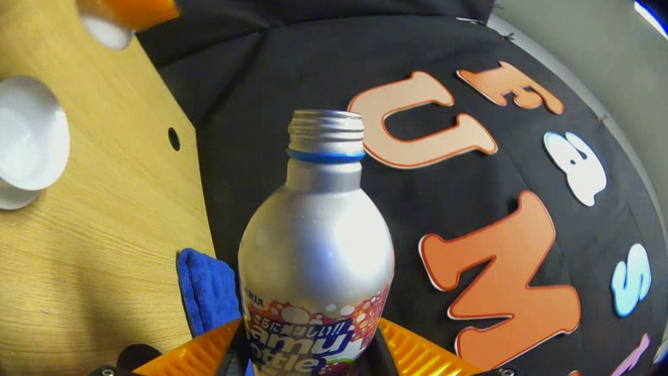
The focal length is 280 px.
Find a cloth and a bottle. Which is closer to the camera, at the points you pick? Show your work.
Cloth: pixel (205, 275), depth ~ 37.6 cm
Bottle: pixel (316, 254), depth ~ 8.6 cm
Depths: 8.6 < 37.6
Closer: bottle
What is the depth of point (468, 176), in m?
0.476
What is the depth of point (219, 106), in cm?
64.9
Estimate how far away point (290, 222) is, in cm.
9.1
